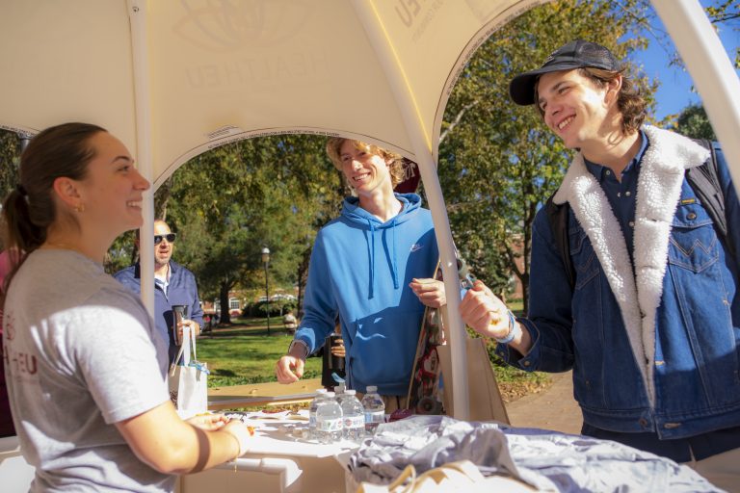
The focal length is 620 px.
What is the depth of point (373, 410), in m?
2.771
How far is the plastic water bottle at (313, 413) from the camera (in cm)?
276.6
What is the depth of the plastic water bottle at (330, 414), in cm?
264.8
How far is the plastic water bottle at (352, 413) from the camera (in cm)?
264.1
